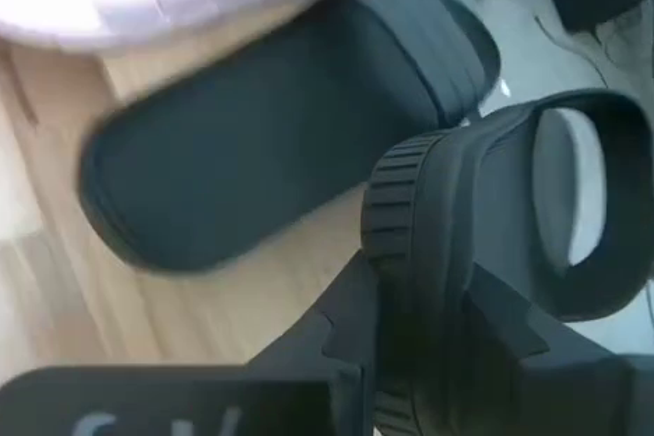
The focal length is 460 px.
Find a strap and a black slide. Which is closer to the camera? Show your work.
Strap: at (404, 3), depth: about 23.0 cm
Black slide: at (255, 140), depth: about 20.6 cm
Comparison: 20.6 < 23.0
Answer: black slide
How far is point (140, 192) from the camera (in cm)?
17.4
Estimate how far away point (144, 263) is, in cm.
17.0
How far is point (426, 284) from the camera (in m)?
0.089
